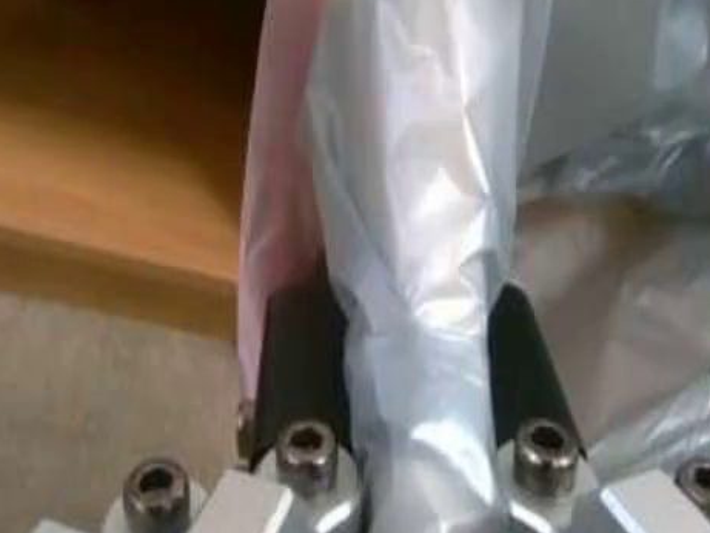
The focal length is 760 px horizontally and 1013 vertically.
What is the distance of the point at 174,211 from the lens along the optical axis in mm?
514

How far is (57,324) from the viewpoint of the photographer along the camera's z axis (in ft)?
1.661

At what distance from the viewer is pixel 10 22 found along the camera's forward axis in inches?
20.87

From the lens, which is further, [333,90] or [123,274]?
[123,274]

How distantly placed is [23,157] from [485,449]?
1.480 ft

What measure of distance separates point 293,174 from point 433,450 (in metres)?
0.058

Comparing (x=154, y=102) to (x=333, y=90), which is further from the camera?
(x=154, y=102)

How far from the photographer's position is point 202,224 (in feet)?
1.706

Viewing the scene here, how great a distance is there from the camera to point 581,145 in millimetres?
168

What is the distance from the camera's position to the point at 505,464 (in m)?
0.102

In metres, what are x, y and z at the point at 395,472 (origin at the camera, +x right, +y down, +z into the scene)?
(0.005, 0.020, 0.098)

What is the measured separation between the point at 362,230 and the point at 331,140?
0.048 feet

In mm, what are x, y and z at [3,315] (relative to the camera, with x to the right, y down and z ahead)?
(-235, 24, 491)

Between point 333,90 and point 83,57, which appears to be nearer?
point 333,90

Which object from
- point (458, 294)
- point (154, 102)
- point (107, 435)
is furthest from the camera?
point (154, 102)

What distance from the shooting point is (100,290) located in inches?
20.17

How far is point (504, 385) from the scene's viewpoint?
4.45 inches

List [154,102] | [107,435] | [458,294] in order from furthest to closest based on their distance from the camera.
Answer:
1. [154,102]
2. [107,435]
3. [458,294]

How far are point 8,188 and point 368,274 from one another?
0.419 meters

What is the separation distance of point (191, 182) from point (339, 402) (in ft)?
1.451

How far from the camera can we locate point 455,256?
0.107 meters

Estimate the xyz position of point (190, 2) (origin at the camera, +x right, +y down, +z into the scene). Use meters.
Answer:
(-0.140, -0.168, 0.632)
